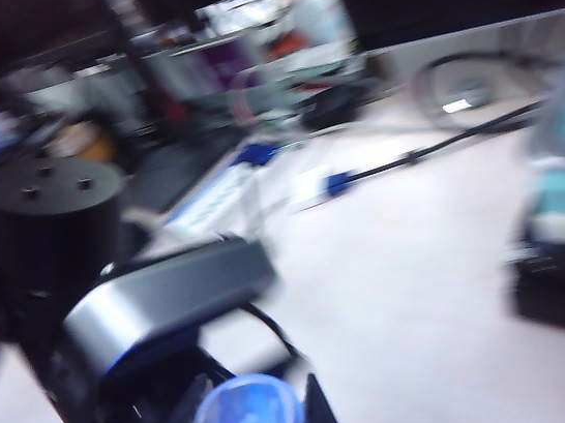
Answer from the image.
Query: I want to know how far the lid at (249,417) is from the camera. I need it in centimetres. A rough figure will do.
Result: Maybe 9cm.
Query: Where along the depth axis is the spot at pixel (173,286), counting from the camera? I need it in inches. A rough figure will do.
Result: Depth: 6in.
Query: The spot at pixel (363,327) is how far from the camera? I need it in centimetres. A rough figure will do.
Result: About 40cm from the camera.
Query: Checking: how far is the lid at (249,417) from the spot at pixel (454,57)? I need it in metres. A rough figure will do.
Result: Somewhere around 0.52m.
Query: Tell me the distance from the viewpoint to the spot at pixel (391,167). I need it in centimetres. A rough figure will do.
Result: 54cm or so.
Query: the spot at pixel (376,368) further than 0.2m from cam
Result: yes
